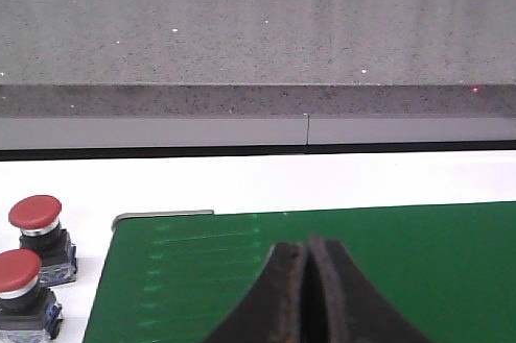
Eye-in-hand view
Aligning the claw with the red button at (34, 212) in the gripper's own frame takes 8.1in left and 4.3in down.
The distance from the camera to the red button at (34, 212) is 16.1in.
